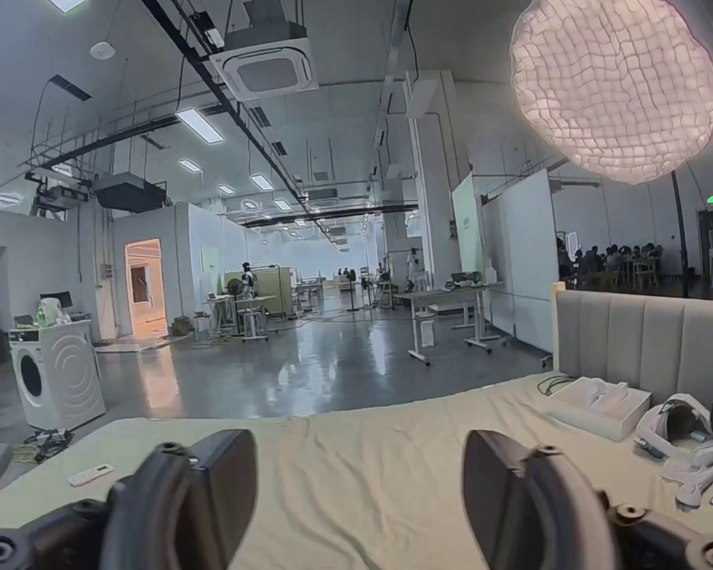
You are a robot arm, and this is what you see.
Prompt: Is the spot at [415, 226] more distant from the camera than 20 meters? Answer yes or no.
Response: No

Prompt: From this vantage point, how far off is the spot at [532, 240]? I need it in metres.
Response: 3.07 meters

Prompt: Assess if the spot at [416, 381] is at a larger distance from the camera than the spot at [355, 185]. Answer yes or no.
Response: No

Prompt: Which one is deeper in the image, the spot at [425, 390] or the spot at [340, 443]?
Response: The spot at [425, 390]

